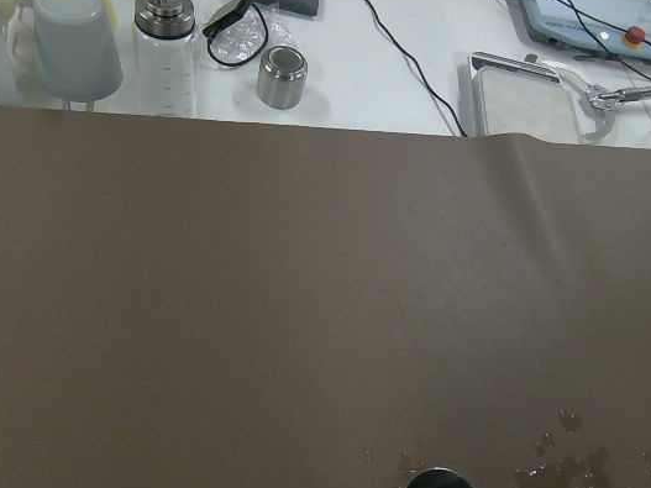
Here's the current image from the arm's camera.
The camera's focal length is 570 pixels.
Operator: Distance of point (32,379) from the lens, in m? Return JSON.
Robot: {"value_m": 0.394}
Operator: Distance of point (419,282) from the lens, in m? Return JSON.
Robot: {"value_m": 0.500}
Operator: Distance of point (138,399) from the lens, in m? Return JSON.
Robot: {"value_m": 0.402}
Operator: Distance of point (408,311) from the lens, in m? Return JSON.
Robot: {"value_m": 0.483}
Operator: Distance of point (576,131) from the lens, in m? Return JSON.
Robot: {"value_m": 0.753}
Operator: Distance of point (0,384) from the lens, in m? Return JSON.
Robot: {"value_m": 0.388}
